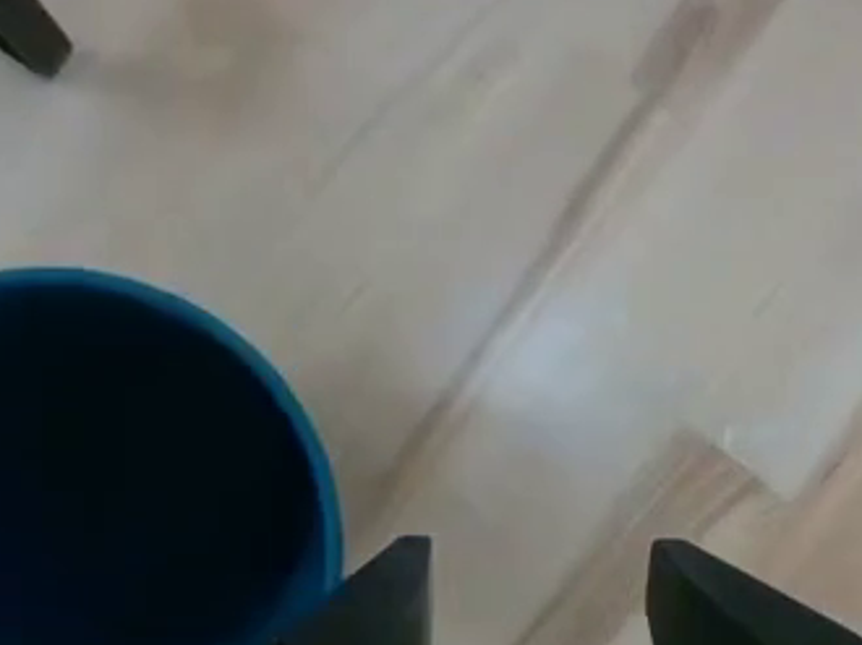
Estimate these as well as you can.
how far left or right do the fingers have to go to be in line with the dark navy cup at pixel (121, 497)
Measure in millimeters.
Left by 96 mm
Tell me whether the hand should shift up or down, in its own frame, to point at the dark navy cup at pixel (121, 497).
Down
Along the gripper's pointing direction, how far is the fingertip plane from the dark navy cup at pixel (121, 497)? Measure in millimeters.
About 94 mm
